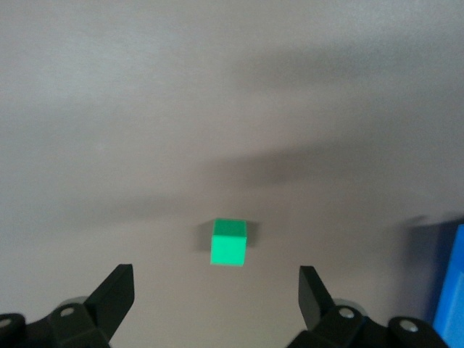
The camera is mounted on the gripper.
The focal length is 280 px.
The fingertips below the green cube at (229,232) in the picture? yes
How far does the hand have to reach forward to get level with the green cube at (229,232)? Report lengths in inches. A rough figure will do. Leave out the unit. 4
